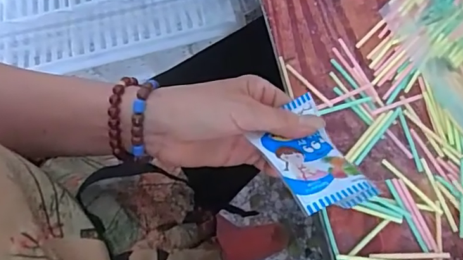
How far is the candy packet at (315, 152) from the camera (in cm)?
32.6
